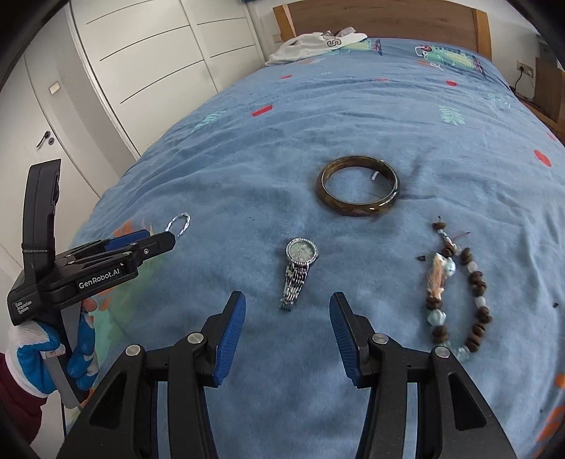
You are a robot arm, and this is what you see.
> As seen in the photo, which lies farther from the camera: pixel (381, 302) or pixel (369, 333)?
pixel (381, 302)
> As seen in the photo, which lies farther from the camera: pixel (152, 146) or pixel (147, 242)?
pixel (152, 146)
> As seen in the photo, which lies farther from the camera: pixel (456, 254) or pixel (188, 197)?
pixel (188, 197)
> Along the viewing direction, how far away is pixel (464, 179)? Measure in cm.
15.6
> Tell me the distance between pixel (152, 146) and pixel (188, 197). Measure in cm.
51.8
